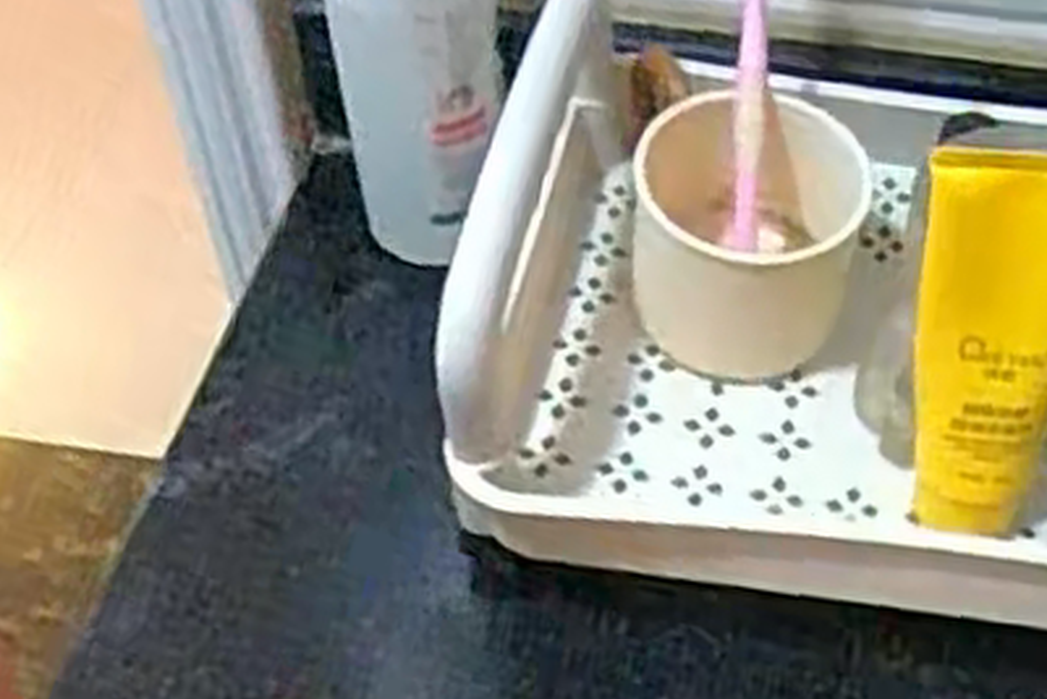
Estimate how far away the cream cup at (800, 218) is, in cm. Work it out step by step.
Edges: (732, 89), (732, 383)
True size ≈ 11.3 cm
Size in pixels = 383 - 89 = 294 px
Focal length ≈ 1580 px
Depth = focal length * true size / size in pixels = 1580 * 11.3 / 294 = 60.7 cm
